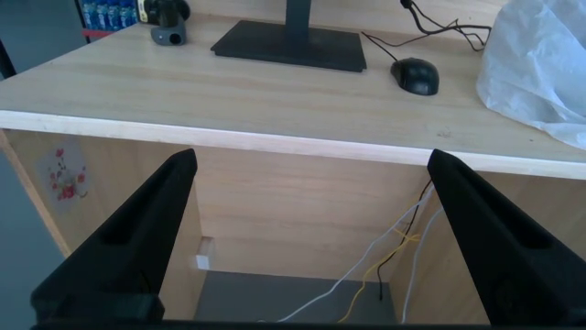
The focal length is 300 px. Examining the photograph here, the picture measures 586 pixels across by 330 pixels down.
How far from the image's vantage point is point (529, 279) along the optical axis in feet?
0.240

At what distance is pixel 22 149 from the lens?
12.10 inches

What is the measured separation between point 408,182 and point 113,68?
0.755 m

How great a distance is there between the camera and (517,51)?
1.045 ft

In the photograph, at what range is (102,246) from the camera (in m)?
0.076

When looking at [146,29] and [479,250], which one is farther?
[146,29]

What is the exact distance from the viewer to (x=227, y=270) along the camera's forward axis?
114.8 cm

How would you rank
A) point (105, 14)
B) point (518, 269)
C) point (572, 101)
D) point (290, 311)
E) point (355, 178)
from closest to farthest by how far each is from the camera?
point (518, 269)
point (572, 101)
point (355, 178)
point (290, 311)
point (105, 14)

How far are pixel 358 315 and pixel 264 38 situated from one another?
957mm

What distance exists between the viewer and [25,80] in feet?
1.014

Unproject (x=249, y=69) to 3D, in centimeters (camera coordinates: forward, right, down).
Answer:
(39.0, -5.6, -13.3)

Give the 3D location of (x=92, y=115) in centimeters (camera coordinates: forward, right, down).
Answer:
(26.5, -18.0, -5.0)

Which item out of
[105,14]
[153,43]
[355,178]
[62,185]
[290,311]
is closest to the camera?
[62,185]

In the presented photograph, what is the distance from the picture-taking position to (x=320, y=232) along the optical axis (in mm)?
994

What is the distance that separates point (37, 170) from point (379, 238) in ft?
2.970

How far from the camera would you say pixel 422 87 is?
36.5cm

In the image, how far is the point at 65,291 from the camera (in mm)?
64

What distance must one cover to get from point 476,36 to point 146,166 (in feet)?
2.431

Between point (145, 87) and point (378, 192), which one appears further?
point (378, 192)

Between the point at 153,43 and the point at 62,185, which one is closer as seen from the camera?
the point at 62,185

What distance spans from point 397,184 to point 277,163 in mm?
350

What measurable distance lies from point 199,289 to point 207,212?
0.307 meters

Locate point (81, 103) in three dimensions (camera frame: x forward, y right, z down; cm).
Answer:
(28.2, -20.0, -6.4)
